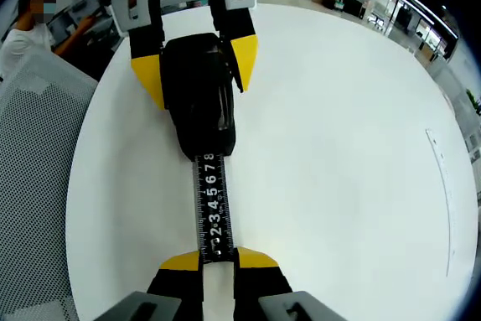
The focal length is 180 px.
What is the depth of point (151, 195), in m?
0.14
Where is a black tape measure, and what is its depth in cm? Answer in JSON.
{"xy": [216, 247], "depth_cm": 11.5}
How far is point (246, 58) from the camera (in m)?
0.11
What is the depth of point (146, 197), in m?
0.14
